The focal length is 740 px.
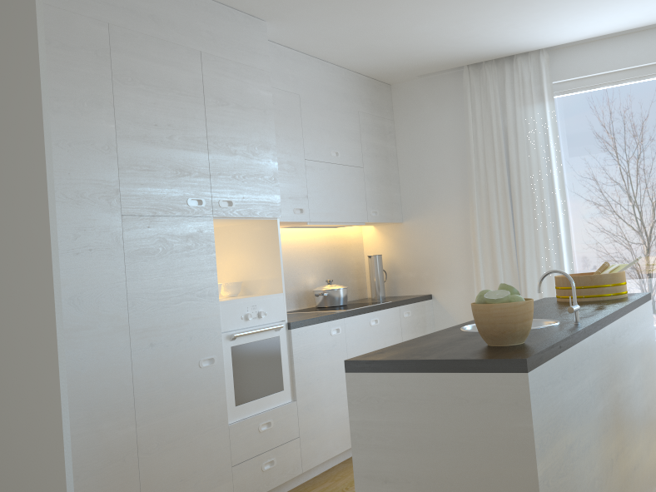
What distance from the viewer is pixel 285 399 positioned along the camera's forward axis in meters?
4.17

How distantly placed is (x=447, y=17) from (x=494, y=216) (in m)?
1.71

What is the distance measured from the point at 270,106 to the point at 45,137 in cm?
256

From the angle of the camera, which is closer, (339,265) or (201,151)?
(201,151)

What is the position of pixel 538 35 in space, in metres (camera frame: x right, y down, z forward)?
(1.44, -1.45, 4.97)

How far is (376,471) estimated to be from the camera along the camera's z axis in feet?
7.66

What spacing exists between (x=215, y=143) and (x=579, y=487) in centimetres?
237

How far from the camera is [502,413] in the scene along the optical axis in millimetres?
2116

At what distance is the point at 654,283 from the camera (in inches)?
202

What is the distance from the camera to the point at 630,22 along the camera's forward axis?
4824 mm

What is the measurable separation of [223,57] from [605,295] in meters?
2.39

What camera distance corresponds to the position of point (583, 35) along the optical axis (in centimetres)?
505

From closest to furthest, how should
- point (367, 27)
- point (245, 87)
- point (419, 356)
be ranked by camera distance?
point (419, 356) < point (245, 87) < point (367, 27)

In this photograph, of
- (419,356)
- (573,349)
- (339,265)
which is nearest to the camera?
(419,356)

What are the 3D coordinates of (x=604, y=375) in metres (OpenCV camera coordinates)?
(1.10, 0.52, 2.91)

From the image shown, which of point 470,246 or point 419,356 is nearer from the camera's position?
point 419,356

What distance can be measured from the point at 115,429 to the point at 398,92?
386cm

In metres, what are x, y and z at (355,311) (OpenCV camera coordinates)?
(0.18, 0.43, 4.86)

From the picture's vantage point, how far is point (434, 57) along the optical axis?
5.34 m

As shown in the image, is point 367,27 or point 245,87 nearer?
point 245,87

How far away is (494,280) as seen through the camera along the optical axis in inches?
220

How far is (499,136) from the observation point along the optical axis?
18.1 ft

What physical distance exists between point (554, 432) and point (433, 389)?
1.31 ft
